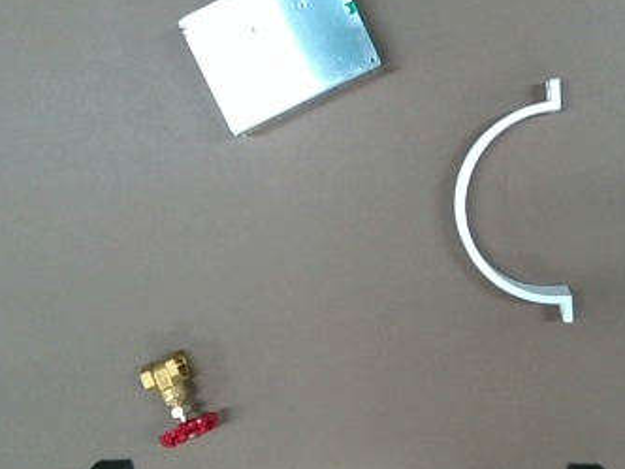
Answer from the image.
> Would you say the point at [354, 258] lies more than 150 cm from where the camera is? Yes or no?
No.
> How far back from the lens is the point at [533, 19] (centimetres)?
58.1
> Work out how far the point at [371, 381] is from the camera's viewpoint. Give it in centimetres.
63.9
> does the camera sit more than 30 cm from the point at [390, 110]
Yes or no?
Yes.
